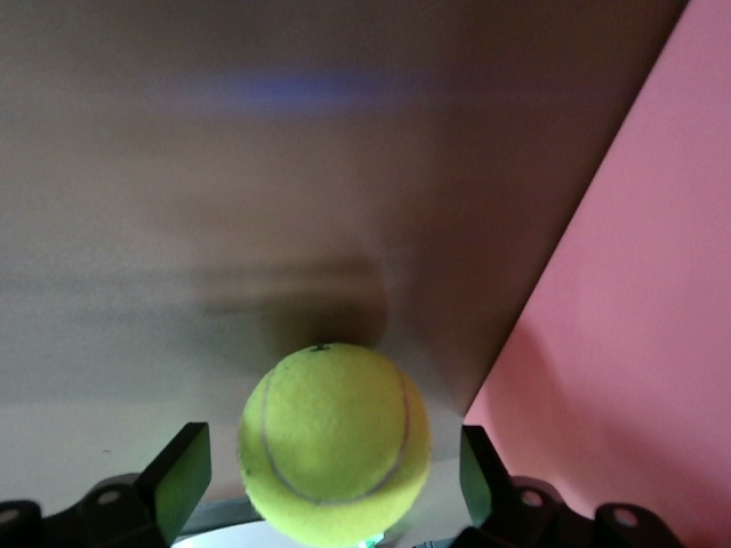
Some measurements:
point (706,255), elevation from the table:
3.9 centimetres
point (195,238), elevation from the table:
0.0 centimetres
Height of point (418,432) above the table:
3.8 centimetres
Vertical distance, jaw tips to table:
2.3 centimetres
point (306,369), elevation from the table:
1.8 centimetres
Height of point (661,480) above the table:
6.8 centimetres
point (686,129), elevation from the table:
1.7 centimetres
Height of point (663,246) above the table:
3.0 centimetres
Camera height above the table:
8.8 centimetres
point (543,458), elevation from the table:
4.5 centimetres
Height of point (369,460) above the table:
4.6 centimetres
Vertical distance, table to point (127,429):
0.0 centimetres
